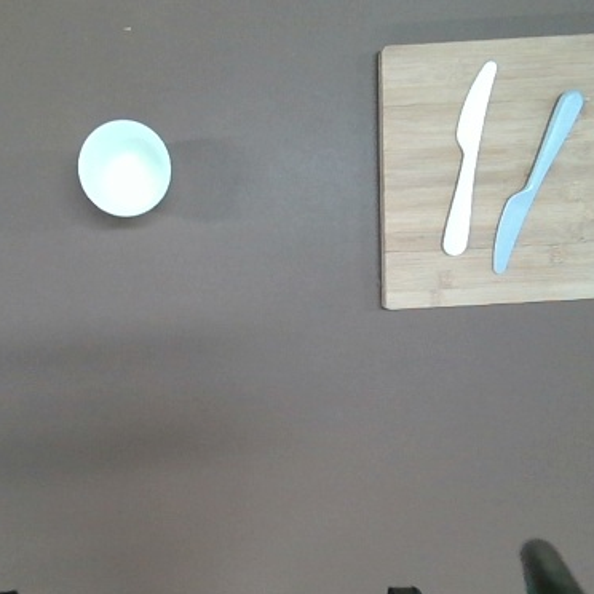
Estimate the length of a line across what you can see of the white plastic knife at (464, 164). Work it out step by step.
Physical size: about 16.7 cm
Edges: (450, 254), (481, 69)
Size in pixels = sqrt((481 - 450)^2 + (254 - 69)^2) = 188 px
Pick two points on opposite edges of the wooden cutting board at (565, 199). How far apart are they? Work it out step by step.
Physical size: about 23.7 cm
Edges: (557, 37), (571, 297)
Size in pixels = sqrt((571 - 557)^2 + (297 - 37)^2) = 260 px
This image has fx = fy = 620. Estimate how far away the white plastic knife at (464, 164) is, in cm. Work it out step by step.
Distance from the camera = focal length * physical size / size in pixels = 620 * 16.7 / 188 = 55.1 cm
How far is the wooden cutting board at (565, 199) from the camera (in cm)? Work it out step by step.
Distance from the camera = focal length * physical size / size in pixels = 620 * 23.7 / 260 = 56.5 cm
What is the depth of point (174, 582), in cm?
67.0
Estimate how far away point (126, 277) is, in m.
0.604
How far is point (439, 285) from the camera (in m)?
0.597
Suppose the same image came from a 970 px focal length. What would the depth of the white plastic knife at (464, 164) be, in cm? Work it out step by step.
Distance from the camera = focal length * physical size / size in pixels = 970 * 16.7 / 188 = 86.2 cm
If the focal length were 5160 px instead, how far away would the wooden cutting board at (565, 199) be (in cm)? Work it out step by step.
Distance from the camera = focal length * physical size / size in pixels = 5160 * 23.7 / 260 = 470.4 cm
